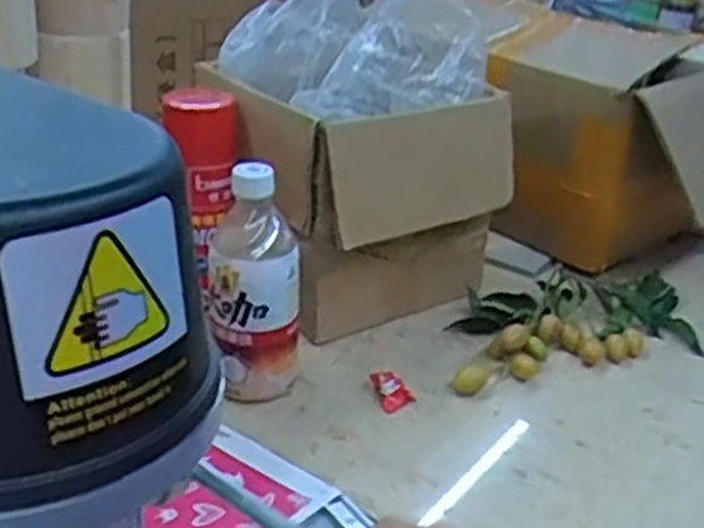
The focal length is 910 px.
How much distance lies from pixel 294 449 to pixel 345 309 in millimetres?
165

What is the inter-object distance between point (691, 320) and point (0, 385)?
797 millimetres

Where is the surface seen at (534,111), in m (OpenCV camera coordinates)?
(0.184, -0.154, 0.910)

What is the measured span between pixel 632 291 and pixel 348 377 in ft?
0.977

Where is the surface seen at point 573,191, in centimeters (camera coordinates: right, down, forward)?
(23.0, -7.6, 93.2)

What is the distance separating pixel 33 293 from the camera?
171 mm

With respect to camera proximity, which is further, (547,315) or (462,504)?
(547,315)

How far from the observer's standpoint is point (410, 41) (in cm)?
82.5

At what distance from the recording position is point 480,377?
0.755 m

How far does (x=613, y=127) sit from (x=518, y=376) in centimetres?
24.9

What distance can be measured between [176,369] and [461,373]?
1.916 feet

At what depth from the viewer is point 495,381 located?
2.490 ft

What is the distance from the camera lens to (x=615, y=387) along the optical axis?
2.494ft

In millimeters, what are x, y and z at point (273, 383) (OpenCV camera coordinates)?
(-62, 94, 718)

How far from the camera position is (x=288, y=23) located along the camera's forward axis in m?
0.878

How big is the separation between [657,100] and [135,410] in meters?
0.844

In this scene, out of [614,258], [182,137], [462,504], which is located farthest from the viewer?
[614,258]

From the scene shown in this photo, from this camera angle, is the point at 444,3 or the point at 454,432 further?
the point at 444,3

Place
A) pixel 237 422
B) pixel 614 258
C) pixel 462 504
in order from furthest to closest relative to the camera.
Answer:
pixel 614 258
pixel 237 422
pixel 462 504

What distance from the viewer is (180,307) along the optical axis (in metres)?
0.200

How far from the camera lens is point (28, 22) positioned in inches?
19.16

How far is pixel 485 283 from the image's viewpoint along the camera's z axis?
930mm

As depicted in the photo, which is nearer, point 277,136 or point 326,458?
point 326,458
